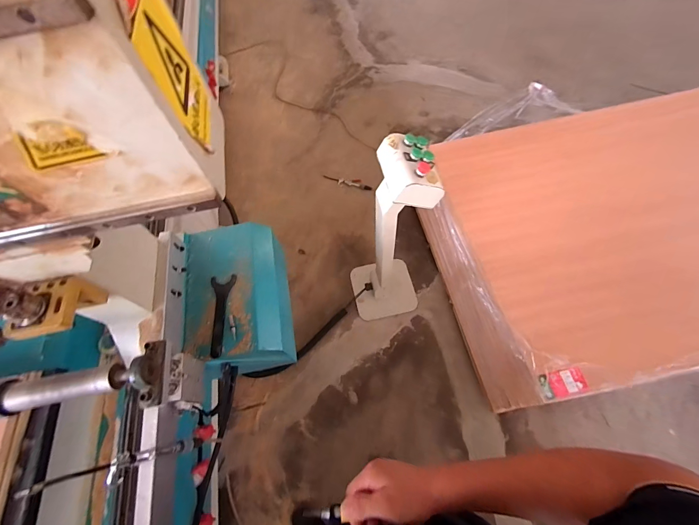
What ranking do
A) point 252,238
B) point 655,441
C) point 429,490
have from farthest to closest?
point 655,441
point 252,238
point 429,490

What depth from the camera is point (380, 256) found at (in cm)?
136.2

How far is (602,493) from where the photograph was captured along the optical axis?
0.311 metres

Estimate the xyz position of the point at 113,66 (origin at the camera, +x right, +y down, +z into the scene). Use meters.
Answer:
(-0.219, -0.181, 0.305)

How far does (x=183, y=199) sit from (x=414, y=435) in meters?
1.353

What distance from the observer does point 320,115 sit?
2365 millimetres

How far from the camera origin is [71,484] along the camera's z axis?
0.713m

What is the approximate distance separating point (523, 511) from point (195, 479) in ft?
3.679

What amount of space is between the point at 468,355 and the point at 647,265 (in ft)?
2.983

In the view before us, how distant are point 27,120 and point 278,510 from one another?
5.053ft

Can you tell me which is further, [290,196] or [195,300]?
[290,196]

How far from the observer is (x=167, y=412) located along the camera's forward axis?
696 mm

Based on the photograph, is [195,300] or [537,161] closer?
[195,300]

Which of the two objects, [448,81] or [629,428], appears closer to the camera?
[629,428]

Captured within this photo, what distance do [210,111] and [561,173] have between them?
190.4 centimetres

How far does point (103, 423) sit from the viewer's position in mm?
808

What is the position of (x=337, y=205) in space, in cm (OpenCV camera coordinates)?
(-7.3, -34.7, 200.0)

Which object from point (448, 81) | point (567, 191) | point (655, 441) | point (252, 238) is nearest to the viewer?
point (252, 238)

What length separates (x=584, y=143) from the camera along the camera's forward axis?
1849 mm

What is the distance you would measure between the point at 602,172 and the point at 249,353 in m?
2.009

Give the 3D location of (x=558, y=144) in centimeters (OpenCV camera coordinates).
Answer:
(117.3, -66.0, 184.8)

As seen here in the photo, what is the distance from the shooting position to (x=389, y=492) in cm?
37.8

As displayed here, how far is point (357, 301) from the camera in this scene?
1.693m
